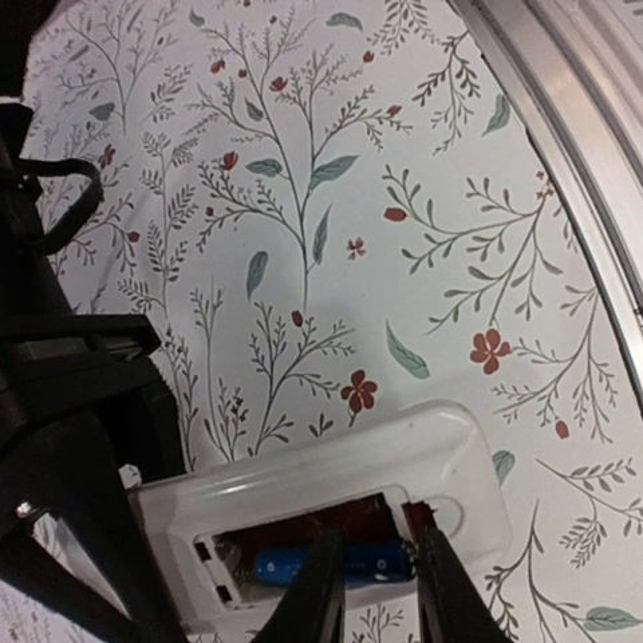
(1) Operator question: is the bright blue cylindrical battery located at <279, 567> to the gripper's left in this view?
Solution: Yes.
